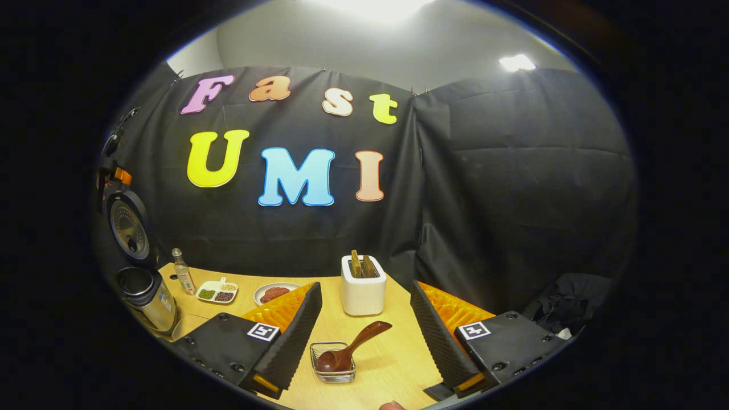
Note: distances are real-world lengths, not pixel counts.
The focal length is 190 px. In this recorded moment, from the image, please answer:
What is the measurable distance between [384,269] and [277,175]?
84.4 centimetres

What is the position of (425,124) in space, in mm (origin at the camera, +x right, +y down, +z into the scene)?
(417, -667, 1131)

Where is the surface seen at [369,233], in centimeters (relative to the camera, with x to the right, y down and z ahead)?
(1.7, 15.9, 104.4)

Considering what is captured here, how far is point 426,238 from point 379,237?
27.5cm

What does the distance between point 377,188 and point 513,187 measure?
737mm

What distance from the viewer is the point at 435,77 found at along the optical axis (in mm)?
1394

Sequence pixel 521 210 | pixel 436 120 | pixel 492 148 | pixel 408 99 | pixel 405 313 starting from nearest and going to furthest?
pixel 405 313, pixel 521 210, pixel 492 148, pixel 436 120, pixel 408 99

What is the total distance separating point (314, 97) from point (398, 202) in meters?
0.902

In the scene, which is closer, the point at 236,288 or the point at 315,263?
the point at 236,288

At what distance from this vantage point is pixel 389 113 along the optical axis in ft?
3.757

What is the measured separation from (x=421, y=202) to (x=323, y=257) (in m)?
0.681

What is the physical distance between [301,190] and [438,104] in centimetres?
112.9

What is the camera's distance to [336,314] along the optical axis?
48.9 cm

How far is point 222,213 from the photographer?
2.244 feet

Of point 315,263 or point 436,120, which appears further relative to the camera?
point 436,120

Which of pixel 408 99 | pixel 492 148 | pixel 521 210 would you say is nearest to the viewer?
pixel 521 210

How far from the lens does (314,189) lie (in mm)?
904

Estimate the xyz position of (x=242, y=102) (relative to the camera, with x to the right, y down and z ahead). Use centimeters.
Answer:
(-69.2, -66.9, 68.2)

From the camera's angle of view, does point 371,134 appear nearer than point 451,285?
No

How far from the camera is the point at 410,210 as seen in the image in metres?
1.099

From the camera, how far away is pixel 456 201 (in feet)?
3.003

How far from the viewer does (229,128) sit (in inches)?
26.16

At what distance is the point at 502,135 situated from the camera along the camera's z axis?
0.666 m
